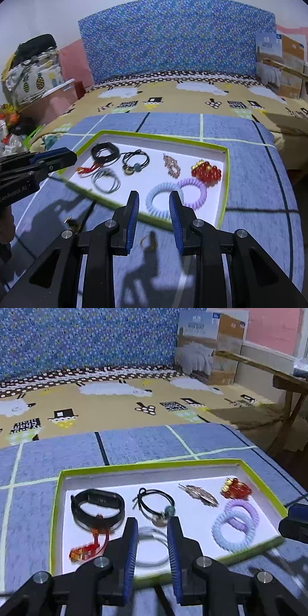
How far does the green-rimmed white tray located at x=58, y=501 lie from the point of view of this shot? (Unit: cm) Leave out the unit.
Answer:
20.7
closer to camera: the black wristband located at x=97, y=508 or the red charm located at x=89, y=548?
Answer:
red charm
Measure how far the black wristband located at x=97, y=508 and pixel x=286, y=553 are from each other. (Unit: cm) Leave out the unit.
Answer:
25.4
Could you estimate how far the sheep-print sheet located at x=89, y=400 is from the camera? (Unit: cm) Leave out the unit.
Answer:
76.4
